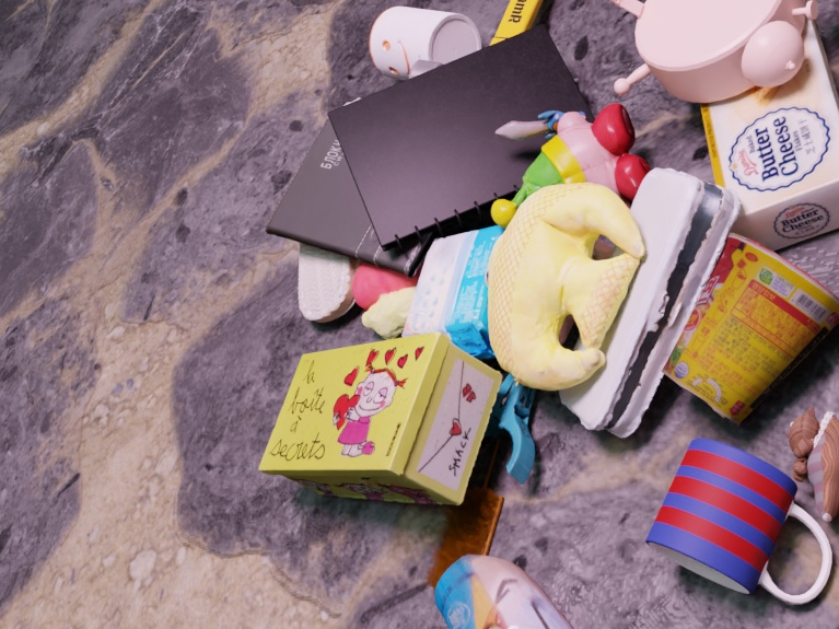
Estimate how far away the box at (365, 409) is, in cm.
85.4
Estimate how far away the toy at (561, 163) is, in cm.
88.1
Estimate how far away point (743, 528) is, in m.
0.619
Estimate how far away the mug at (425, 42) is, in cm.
113.6
